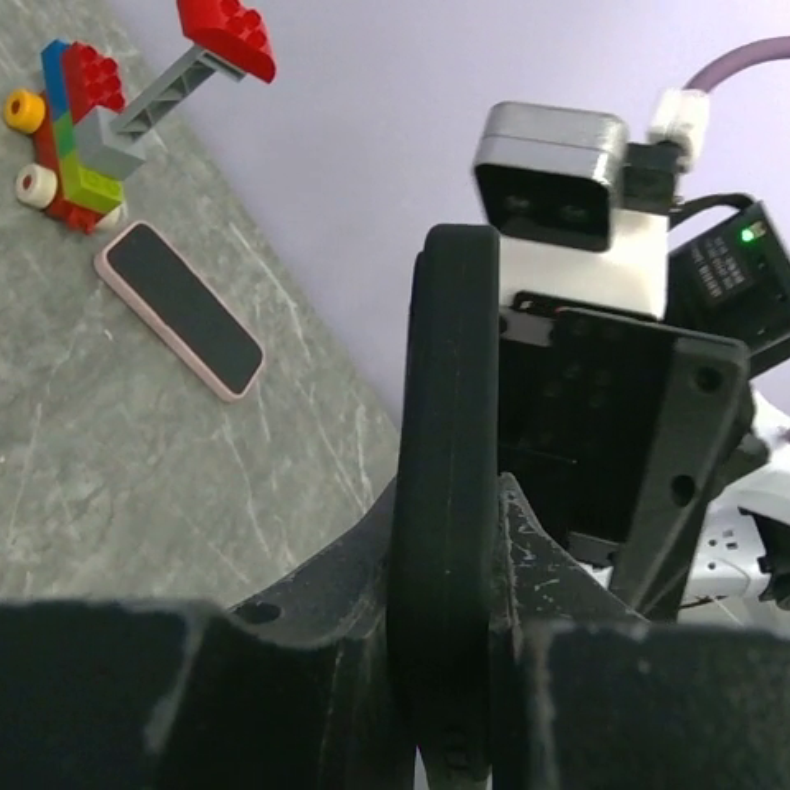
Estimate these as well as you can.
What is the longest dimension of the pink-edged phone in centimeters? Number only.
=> 15.1
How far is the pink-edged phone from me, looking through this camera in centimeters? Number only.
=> 54.1
